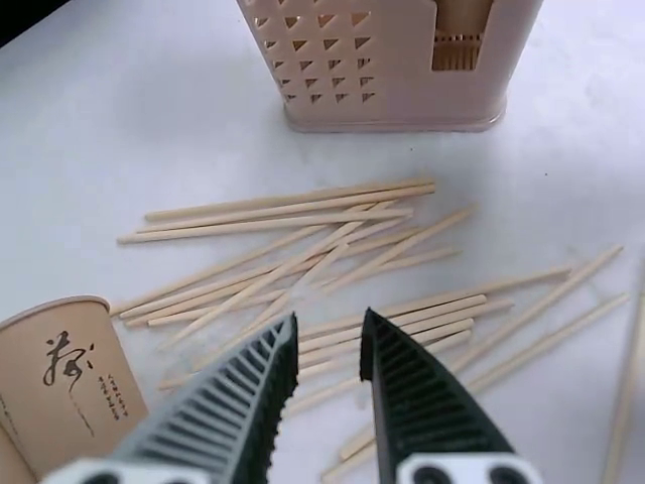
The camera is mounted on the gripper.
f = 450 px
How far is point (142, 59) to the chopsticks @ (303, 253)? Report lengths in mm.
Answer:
211 mm
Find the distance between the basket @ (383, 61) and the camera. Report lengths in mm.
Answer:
242 mm
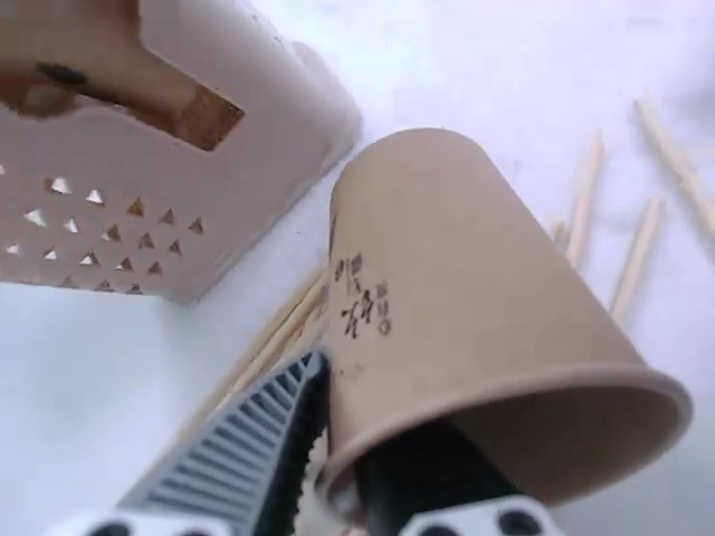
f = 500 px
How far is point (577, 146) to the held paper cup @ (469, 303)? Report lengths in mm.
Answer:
124 mm
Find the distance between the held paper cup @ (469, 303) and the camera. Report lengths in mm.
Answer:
97 mm
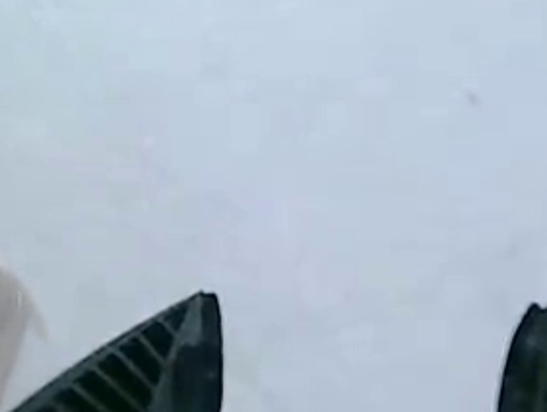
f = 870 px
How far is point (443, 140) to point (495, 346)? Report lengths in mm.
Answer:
91 mm
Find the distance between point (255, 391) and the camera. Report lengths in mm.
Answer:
291 mm
